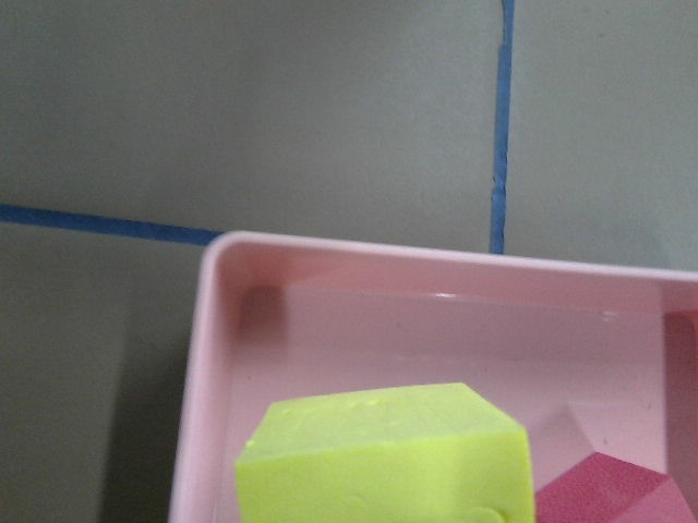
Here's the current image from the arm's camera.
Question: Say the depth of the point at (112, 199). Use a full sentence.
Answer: From the lens, the point at (112, 199) is about 297 millimetres away.

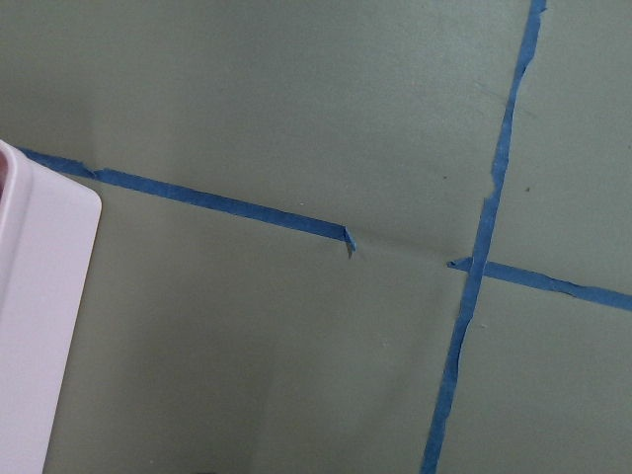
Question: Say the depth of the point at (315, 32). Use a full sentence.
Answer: From the lens, the point at (315, 32) is about 314 millimetres away.

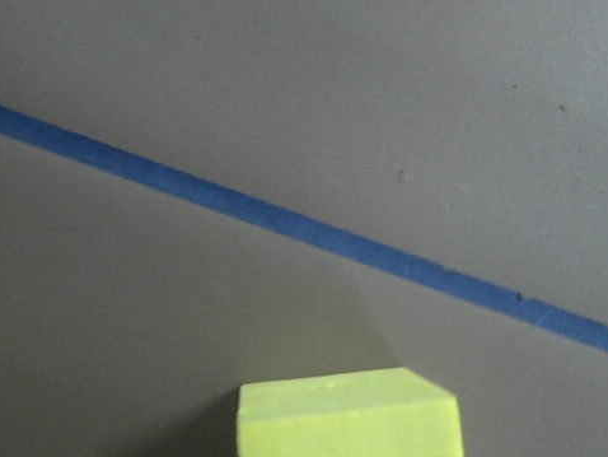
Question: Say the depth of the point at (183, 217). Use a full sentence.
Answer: From the lens, the point at (183, 217) is about 221 millimetres away.

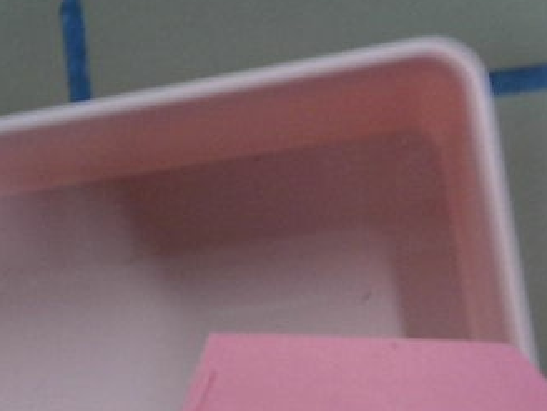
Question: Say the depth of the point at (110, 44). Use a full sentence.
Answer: From the lens, the point at (110, 44) is about 325 millimetres away.

